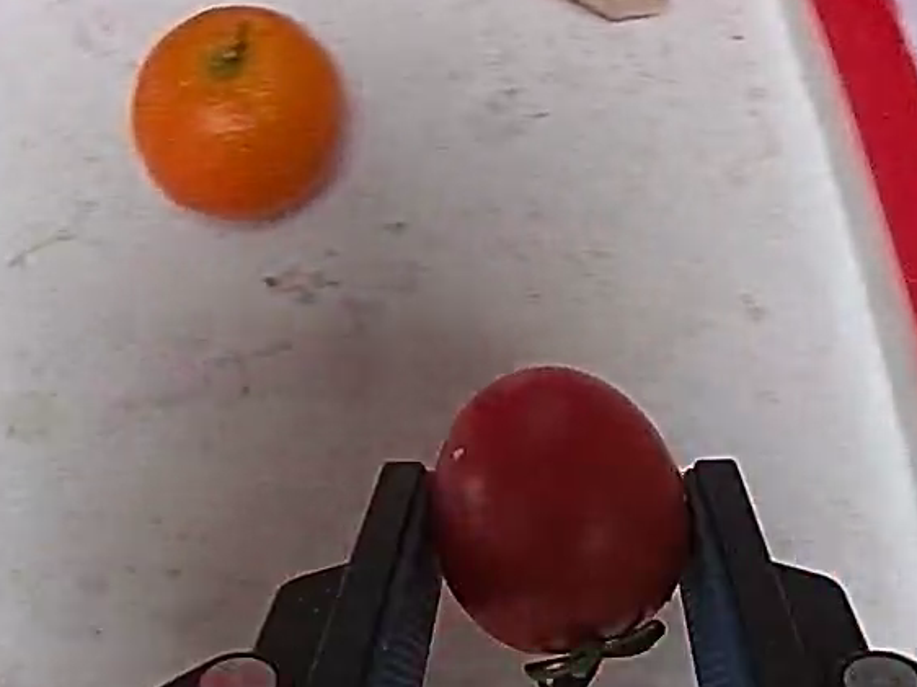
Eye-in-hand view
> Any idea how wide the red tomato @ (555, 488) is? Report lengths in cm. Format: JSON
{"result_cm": 3}
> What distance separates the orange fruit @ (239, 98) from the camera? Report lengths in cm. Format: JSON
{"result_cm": 15}
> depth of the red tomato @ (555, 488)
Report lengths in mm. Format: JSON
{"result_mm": 103}
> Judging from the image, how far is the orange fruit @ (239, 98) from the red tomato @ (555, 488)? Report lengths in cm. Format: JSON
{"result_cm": 8}
